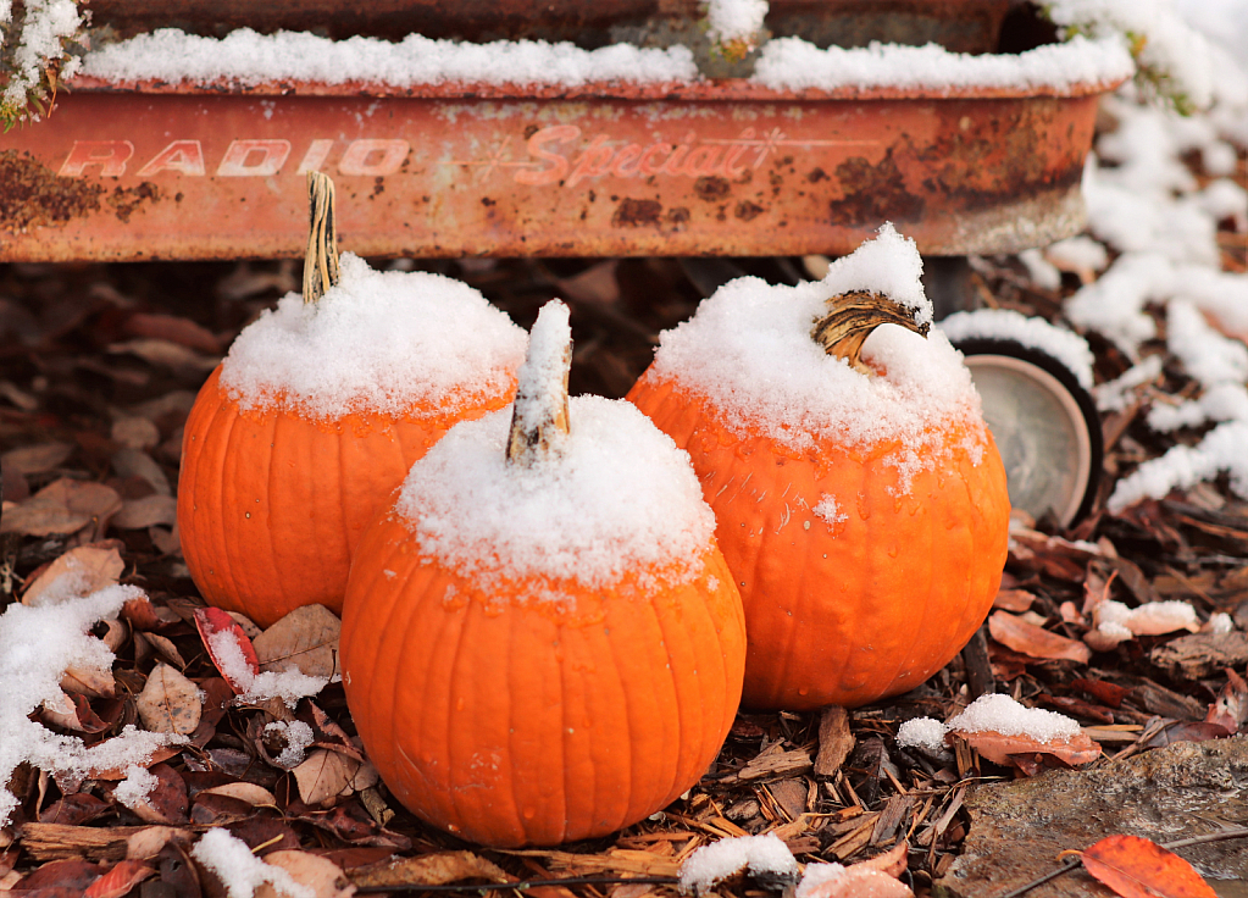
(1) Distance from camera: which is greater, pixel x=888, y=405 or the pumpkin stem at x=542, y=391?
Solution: pixel x=888, y=405
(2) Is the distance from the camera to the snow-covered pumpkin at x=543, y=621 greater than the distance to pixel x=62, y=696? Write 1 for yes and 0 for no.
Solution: 0
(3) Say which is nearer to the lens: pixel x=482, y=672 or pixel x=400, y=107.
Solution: pixel x=482, y=672
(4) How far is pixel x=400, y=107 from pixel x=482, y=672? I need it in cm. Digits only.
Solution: 33.4
